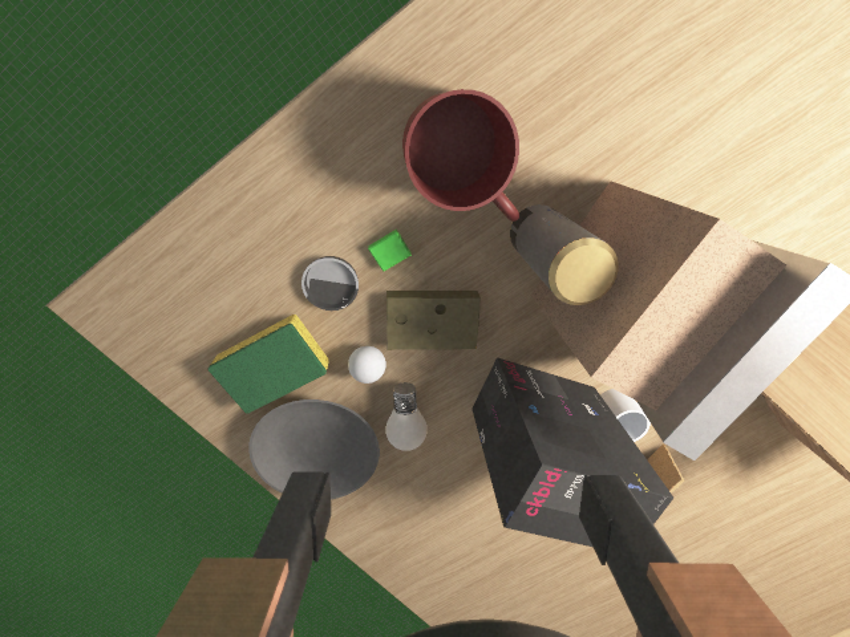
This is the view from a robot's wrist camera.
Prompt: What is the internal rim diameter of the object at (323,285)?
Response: approximately 5.1cm

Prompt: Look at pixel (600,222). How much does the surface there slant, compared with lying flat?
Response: approximately 90°

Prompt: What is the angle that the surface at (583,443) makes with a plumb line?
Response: approximately 0°

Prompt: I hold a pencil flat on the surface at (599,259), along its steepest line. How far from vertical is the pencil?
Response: approximately 90°

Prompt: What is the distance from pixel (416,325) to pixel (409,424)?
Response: approximately 11.1cm

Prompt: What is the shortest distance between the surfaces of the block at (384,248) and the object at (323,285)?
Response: approximately 2.4cm

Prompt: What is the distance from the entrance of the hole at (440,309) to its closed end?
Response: approximately 0.9cm

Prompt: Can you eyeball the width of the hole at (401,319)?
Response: approximately 1.2cm

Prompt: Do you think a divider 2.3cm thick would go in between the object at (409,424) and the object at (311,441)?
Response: no

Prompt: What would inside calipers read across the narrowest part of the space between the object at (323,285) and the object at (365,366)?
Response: approximately 4.6cm

